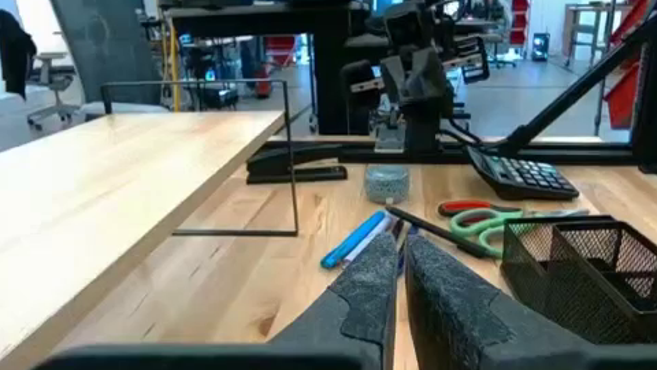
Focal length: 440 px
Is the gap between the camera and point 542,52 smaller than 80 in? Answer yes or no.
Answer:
no
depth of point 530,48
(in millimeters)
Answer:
Around 4627 mm.
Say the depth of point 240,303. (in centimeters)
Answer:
About 41.1 cm.
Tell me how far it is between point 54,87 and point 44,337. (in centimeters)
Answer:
roughly 418.0 cm
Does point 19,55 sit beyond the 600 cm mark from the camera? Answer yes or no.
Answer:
no
